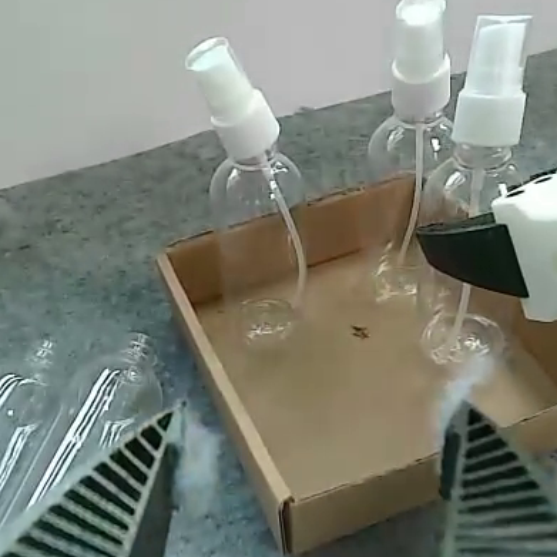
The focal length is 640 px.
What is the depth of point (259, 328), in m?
0.332
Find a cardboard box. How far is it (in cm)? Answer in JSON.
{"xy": [328, 415], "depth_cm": 29.0}
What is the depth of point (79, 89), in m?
0.430
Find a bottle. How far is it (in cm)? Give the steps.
Position in the image: (255, 185)
Edges: (210, 197), (302, 182)
Apparent size = sqrt((302 - 210)**2 + (197 - 182)**2) = 93 px
Real size ~ 4.0 cm
Distance from the camera = focal length * real size / apparent size = 640 * 4.0 / 93 = 27.5 cm
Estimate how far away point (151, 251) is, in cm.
39.0
